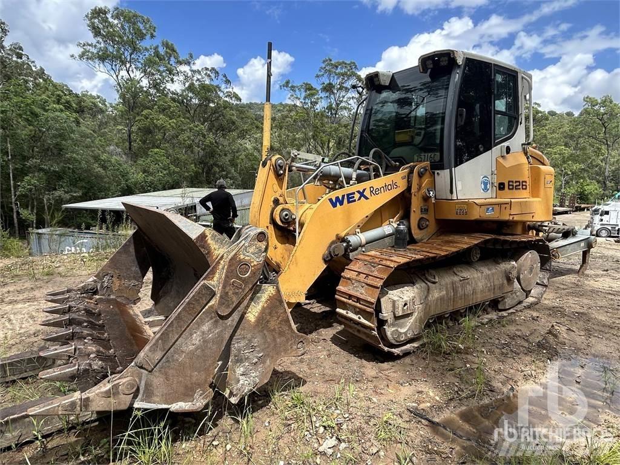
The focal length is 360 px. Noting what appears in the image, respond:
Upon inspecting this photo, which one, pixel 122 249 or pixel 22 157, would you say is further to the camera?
pixel 22 157

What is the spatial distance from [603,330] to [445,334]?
2253mm

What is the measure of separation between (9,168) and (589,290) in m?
23.9

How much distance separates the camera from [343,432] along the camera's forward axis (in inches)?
96.7

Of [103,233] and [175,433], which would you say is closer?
[175,433]

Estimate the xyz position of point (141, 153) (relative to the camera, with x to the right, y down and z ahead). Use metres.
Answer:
(-13.81, -6.50, 29.59)

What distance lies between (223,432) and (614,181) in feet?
165

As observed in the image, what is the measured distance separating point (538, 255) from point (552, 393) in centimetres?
247

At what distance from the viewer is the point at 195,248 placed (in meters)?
2.61

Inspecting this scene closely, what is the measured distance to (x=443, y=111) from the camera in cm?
411

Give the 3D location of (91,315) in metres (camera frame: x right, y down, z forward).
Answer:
(-1.92, 0.72, 3.15)

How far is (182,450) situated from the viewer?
2.24 m

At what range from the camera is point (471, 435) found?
8.29 feet

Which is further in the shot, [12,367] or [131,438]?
[12,367]

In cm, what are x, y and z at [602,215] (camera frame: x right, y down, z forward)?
(1125, -64, 1387)

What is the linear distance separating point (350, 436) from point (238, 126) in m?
29.7

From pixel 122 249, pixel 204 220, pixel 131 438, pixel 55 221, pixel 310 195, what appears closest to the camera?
pixel 131 438

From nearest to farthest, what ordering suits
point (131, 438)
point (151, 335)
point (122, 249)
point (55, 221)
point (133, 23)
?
1. point (131, 438)
2. point (151, 335)
3. point (122, 249)
4. point (55, 221)
5. point (133, 23)

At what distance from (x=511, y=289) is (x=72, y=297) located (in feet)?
16.5

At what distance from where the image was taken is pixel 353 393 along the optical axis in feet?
9.48

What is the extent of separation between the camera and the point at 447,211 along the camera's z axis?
4258mm

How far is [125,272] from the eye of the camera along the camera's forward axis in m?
3.42

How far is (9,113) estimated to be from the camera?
17.4m
